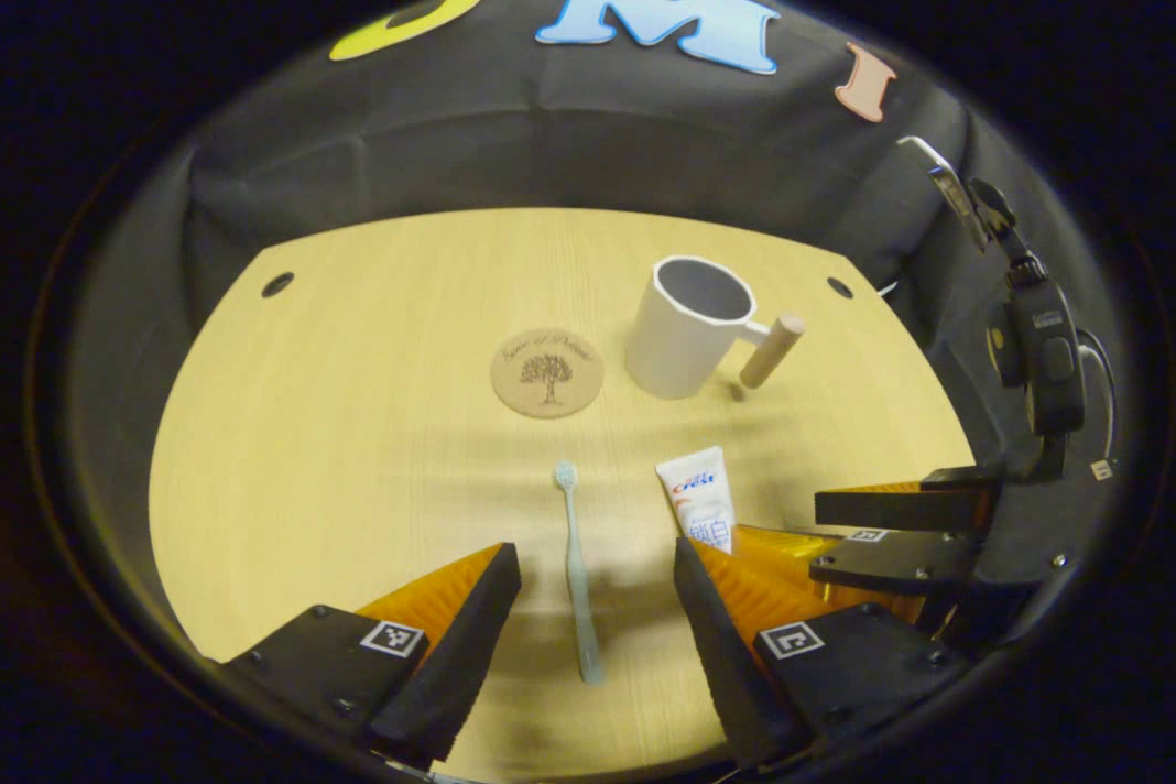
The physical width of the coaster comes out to 9 cm.
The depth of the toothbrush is 16 cm.
